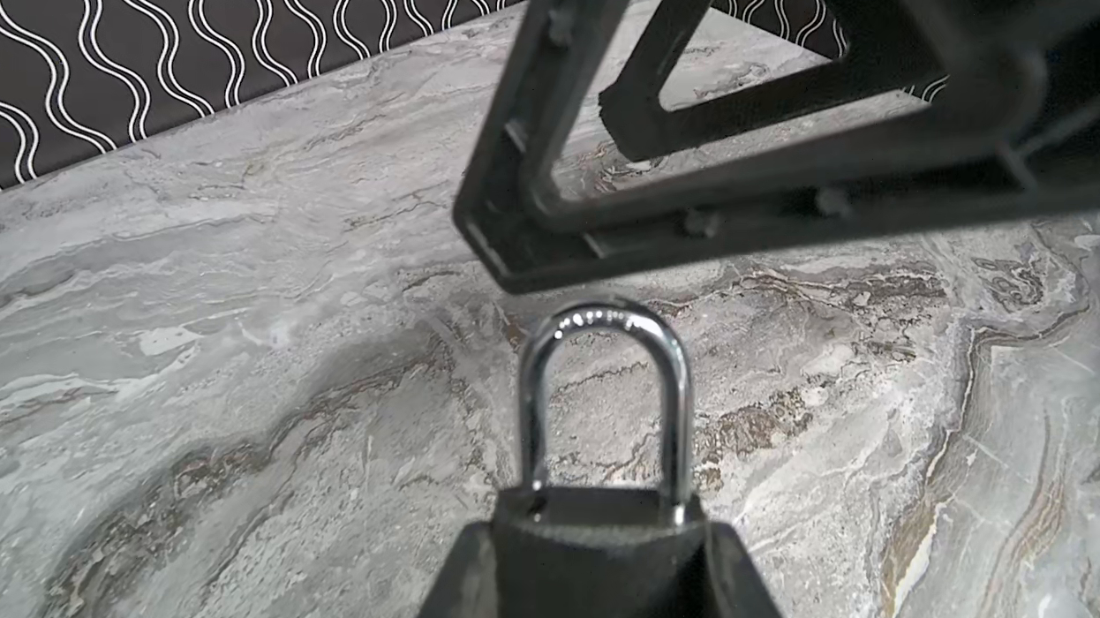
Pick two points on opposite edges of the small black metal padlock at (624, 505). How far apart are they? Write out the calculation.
Physical size ≈ 3.1 cm
Endpoints: (494, 513), (698, 502)
Size in the image = √((698 − 494)² + (513 − 502)²) = 204 px
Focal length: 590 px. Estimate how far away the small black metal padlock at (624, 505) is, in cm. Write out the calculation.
Distance = focal length × physical size / size in the image = 590 × 3.1 / 204 = 9.0 cm
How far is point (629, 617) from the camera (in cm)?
8.2
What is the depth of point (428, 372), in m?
0.361
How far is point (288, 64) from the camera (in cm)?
60.7
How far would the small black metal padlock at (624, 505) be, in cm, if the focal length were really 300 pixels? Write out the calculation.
Distance = focal length × physical size / size in the image = 300 × 3.1 / 204 = 4.6 cm
